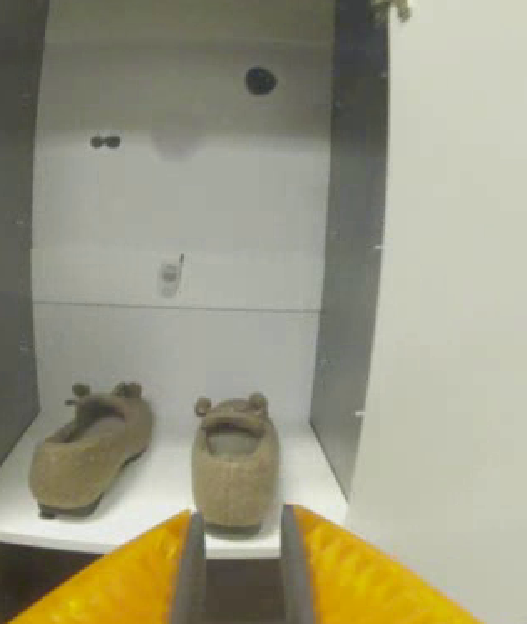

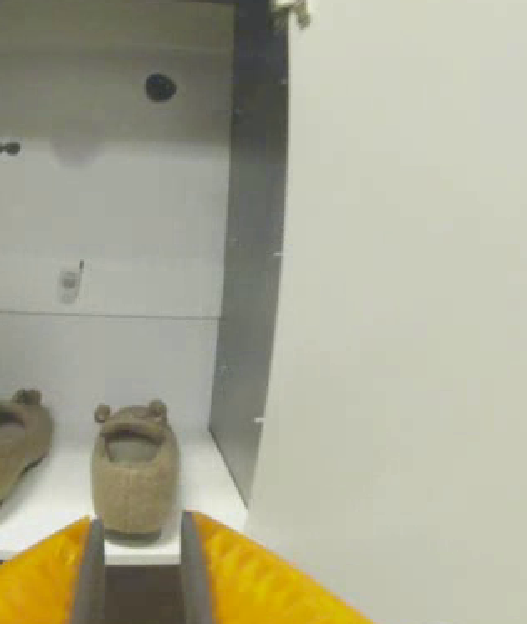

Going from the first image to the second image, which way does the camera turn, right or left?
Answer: right
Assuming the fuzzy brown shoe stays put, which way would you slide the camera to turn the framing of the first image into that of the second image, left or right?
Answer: right
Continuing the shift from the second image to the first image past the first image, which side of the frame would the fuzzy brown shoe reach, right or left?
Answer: right
